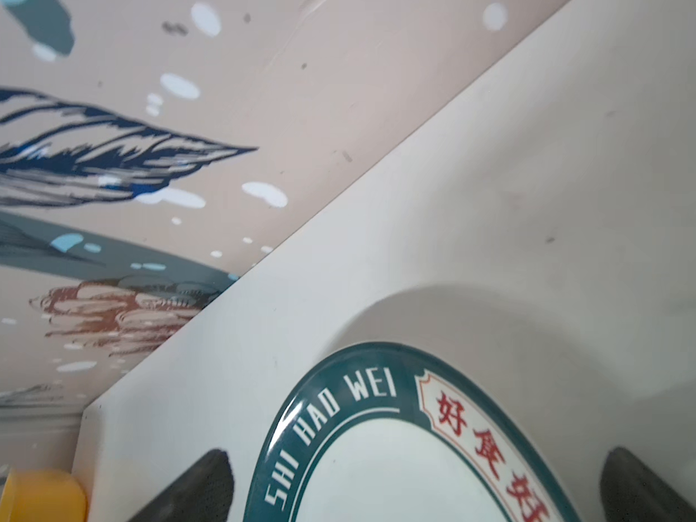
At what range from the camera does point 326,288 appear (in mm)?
215

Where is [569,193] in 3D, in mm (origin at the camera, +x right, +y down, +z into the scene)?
(71, -20, 109)

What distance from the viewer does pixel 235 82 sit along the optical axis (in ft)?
0.614

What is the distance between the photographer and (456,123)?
157 millimetres

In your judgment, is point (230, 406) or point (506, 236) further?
point (230, 406)

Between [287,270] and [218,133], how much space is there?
0.282ft

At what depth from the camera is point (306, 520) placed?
17.8 centimetres

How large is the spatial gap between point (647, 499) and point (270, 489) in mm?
164

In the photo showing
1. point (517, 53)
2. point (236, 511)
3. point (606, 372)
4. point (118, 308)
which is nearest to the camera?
point (606, 372)

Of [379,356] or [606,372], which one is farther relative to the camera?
[379,356]

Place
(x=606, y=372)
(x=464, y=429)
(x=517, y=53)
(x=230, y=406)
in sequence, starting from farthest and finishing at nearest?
(x=230, y=406), (x=517, y=53), (x=464, y=429), (x=606, y=372)

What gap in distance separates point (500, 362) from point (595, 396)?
0.031 metres

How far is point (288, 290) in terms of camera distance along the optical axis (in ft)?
0.820

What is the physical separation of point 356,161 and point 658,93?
15.5cm

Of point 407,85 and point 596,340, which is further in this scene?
point 407,85

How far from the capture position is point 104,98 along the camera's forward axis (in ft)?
0.653

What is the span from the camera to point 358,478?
0.507 ft

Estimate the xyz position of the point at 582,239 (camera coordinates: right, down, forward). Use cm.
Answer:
(7.1, -0.6, 10.2)

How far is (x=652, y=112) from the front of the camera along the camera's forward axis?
0.093 metres

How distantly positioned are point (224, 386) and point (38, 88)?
0.637 feet

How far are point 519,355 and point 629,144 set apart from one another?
0.224 ft

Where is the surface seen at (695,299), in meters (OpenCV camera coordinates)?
(0.084, 0.009, 0.077)

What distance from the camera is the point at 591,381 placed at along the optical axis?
0.094 m
